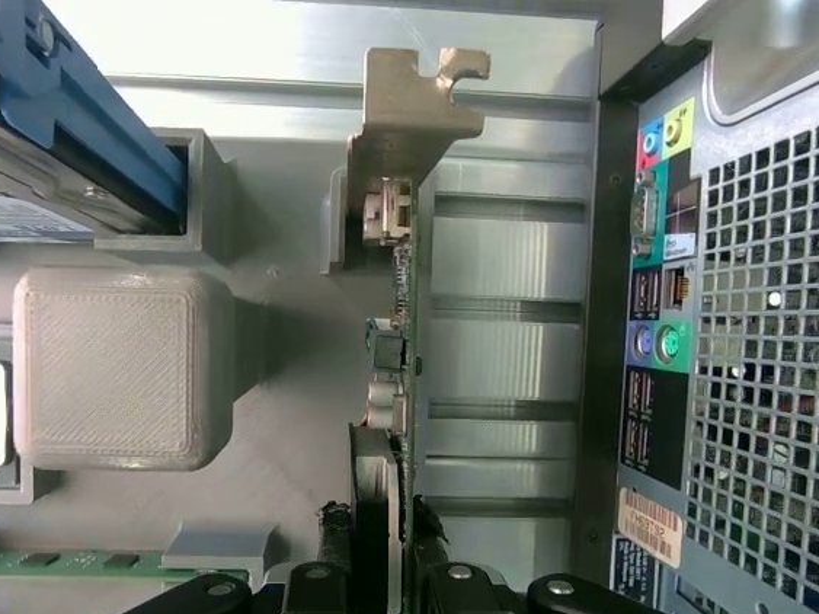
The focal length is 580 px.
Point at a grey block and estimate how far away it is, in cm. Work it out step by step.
Position in the image: (106, 364)
Edges: (123, 269), (123, 469)
Size in the image = 469 - 269 = 200 px
Actual size ≈ 2.7 cm
Depth = focal length * actual size / size in the image = 580 * 2.7 / 200 = 7.8 cm
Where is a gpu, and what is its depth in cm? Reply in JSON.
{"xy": [393, 364], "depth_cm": 15.1}
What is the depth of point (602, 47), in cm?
20.0
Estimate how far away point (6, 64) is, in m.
0.08
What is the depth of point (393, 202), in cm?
14.0
